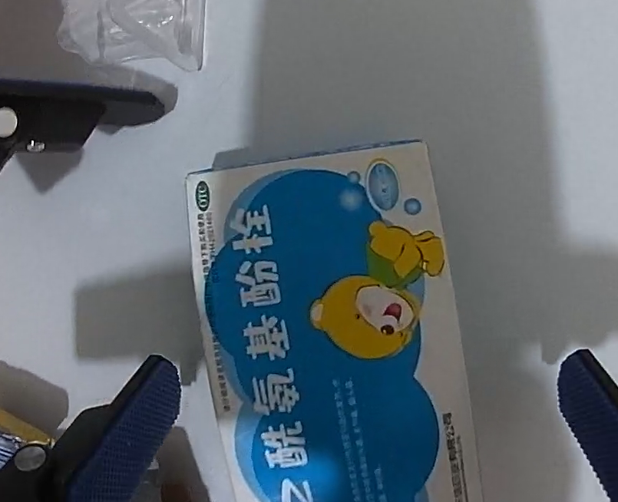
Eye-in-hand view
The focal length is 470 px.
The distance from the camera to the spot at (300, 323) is 4 in.
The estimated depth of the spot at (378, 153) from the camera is 4 in.
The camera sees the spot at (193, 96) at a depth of 5 in.
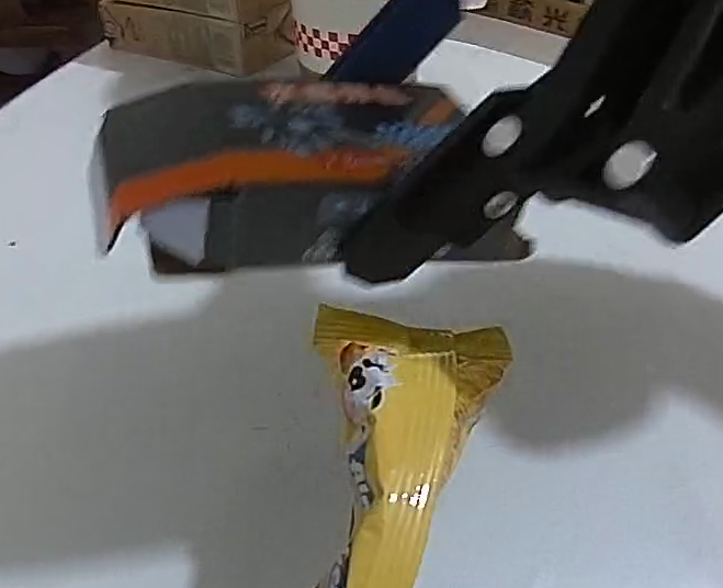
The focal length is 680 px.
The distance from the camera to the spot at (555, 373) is 9 in.
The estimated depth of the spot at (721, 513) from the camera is 7 in.
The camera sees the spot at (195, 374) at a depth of 9 in.
